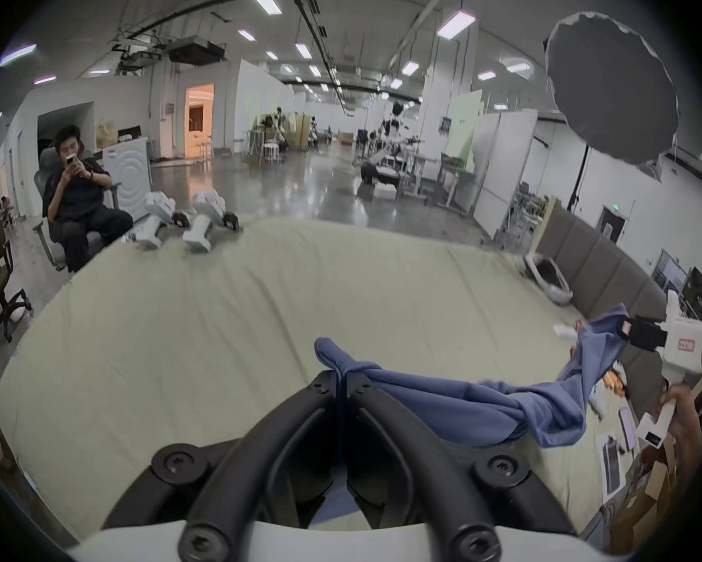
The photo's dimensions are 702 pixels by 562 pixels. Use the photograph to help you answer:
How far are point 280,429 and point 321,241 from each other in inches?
29.23

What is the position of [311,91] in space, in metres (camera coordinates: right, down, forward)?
(-1.112, -5.643, 5.154)

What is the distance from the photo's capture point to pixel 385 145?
3.478 m

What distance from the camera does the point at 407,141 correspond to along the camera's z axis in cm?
335.4

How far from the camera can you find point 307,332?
1.473ft

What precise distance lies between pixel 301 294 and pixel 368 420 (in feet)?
1.587

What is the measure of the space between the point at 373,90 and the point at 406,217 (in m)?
5.313

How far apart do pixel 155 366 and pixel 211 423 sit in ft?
0.536

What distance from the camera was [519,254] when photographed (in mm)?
2660

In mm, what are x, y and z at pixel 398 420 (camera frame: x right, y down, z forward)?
(17, 48, 68)

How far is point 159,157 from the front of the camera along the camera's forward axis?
4.272m

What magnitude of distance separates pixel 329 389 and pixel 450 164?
4002mm

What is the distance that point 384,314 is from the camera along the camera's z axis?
531 millimetres

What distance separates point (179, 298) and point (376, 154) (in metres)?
3.978

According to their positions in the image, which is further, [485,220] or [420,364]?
[485,220]

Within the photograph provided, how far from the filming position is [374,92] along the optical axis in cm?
512.7

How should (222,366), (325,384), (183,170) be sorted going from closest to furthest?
1. (325,384)
2. (222,366)
3. (183,170)

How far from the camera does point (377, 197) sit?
3299 mm

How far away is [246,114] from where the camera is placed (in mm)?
4939

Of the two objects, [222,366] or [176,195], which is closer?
[222,366]

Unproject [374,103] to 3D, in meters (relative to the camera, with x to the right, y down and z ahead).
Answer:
(0.718, -5.075, 5.203)

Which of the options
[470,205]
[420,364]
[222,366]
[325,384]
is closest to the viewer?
[325,384]

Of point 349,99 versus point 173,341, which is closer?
point 173,341
